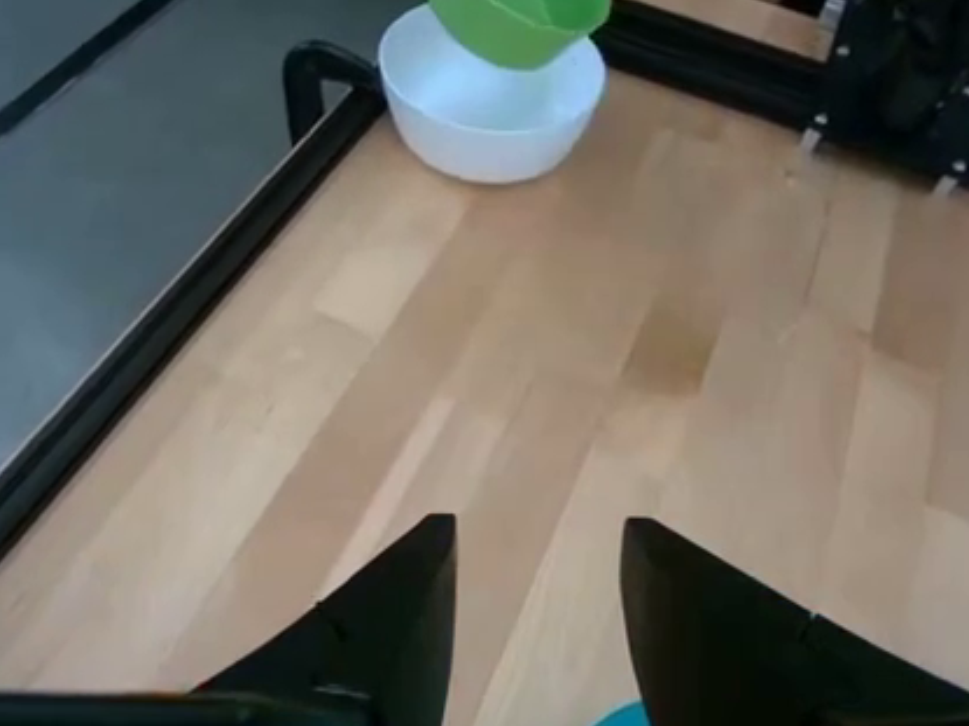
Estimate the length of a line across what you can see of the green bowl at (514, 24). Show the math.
Physical size ≈ 9.0 cm
Edges: (447, 29), (594, 29)
Apparent size = 594 − 447 = 147 px
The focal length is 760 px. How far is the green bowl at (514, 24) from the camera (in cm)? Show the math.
Distance from the camera = focal length × physical size ÷ apparent size = 760 × 9.0 ÷ 147 = 46.5 cm
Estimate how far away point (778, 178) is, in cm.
57.9
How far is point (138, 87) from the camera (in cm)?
191.4
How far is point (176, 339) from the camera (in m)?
0.44
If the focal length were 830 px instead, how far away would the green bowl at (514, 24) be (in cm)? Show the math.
Distance from the camera = focal length × physical size ÷ apparent size = 830 × 9.0 ÷ 147 = 50.8 cm
